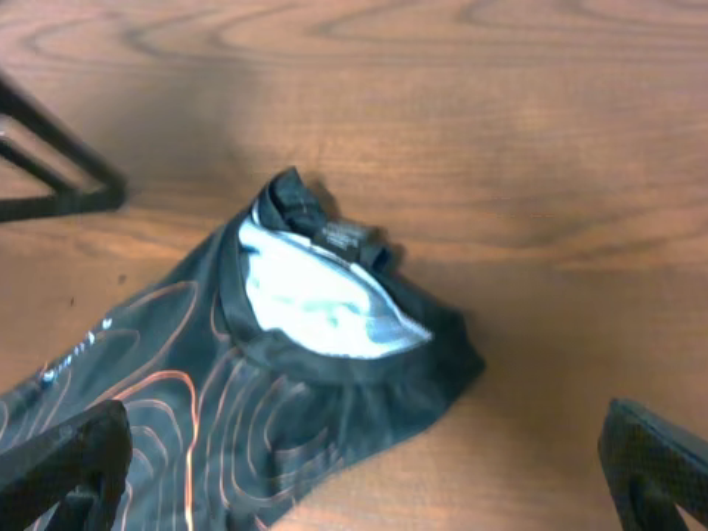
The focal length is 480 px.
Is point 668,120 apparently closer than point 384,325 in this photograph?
No

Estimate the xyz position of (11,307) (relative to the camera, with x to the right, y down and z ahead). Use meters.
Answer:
(-0.247, 0.030, 0.345)

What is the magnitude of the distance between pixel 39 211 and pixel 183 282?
10.4 cm

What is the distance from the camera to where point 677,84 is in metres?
0.365

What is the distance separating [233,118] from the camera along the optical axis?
40.3cm

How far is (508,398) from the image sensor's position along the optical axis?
0.906 ft

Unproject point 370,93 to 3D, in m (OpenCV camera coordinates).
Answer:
(0.014, -0.143, 0.398)

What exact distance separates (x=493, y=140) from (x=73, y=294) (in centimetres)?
32.8

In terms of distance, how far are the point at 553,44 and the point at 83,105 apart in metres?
0.418

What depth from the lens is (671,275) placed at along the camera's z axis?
297 mm

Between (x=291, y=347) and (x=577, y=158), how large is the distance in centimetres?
24.4

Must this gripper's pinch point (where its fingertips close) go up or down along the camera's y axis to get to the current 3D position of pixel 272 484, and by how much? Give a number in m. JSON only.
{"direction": "down", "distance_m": 0.086}

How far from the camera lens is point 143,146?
0.401m

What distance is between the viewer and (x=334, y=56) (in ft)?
1.389

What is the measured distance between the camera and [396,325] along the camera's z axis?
275mm

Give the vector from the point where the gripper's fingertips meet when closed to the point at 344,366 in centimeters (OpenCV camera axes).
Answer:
(-0.7, 2.3, 18.0)

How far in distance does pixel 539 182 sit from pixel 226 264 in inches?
8.79

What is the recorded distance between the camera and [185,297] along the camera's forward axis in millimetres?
293

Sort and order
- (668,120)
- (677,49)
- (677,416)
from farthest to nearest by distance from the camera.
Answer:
(677,49)
(668,120)
(677,416)

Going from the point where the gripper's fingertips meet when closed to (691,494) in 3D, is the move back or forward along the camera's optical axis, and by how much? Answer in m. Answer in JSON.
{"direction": "back", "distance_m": 0.026}

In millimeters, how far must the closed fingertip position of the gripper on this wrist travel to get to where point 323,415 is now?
183

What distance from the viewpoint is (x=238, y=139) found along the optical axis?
0.392 metres

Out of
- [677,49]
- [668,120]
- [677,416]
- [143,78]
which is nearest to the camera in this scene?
[677,416]

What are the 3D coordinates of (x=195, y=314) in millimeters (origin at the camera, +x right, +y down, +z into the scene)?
(-95, 30, 290)

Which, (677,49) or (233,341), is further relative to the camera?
(677,49)

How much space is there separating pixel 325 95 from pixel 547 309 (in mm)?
248

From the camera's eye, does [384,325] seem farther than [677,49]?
No
